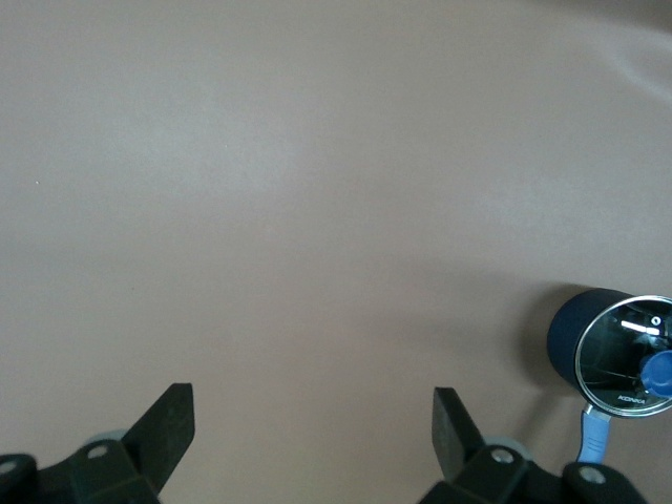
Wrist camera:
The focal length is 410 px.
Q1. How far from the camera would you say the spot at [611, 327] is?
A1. 56.4cm

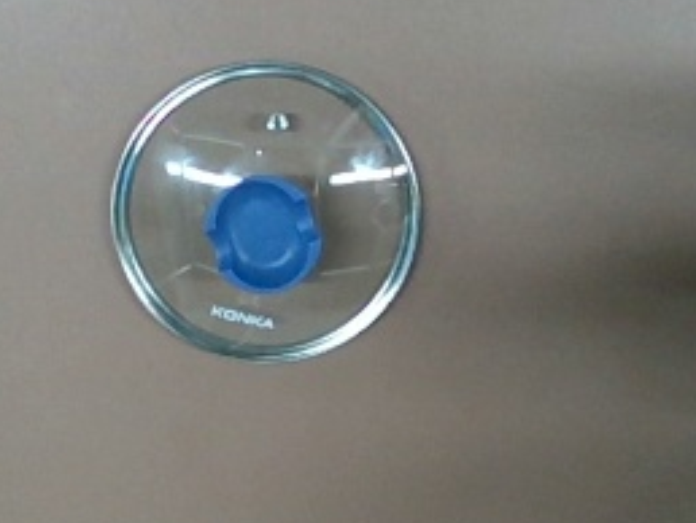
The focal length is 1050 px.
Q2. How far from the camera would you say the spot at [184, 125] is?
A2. 57.5cm

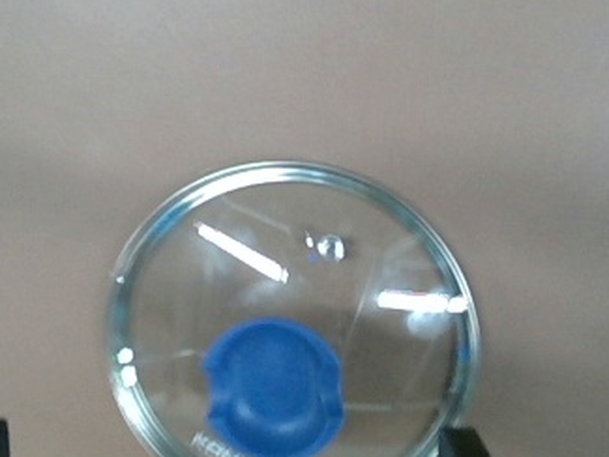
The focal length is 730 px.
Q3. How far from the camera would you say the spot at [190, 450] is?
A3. 36.1cm

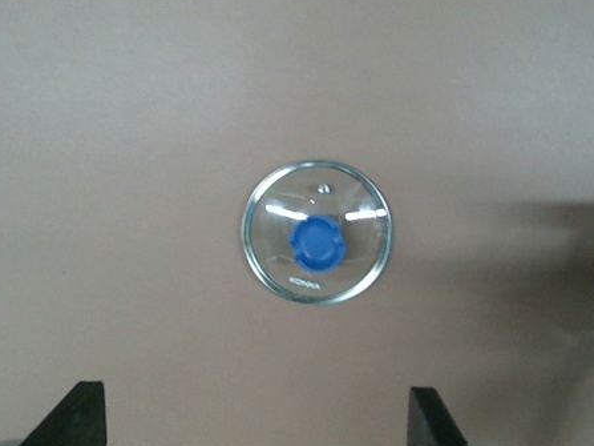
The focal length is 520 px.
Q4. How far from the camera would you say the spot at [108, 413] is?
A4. 65.2cm

